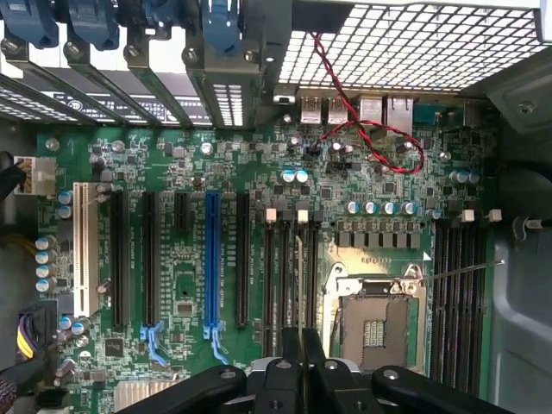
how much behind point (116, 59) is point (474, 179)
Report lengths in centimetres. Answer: about 11.6cm
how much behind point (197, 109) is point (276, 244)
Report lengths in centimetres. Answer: about 5.1cm
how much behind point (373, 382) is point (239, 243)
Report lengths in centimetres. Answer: about 13.0cm
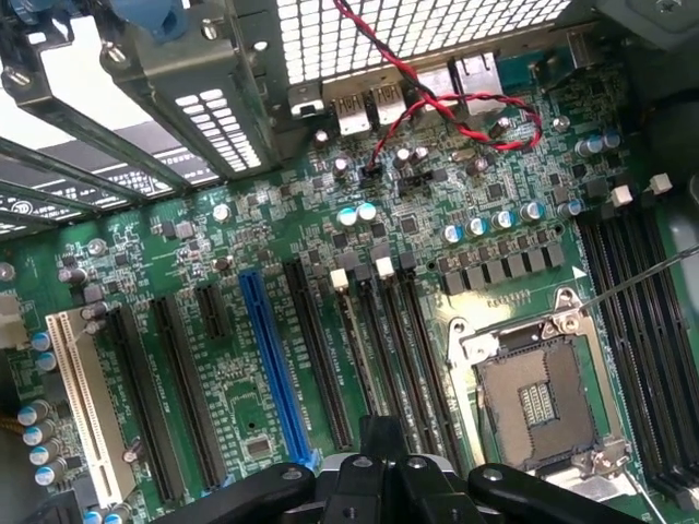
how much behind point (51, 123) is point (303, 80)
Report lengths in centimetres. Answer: about 6.3cm
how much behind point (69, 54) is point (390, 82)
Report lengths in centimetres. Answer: about 9.5cm
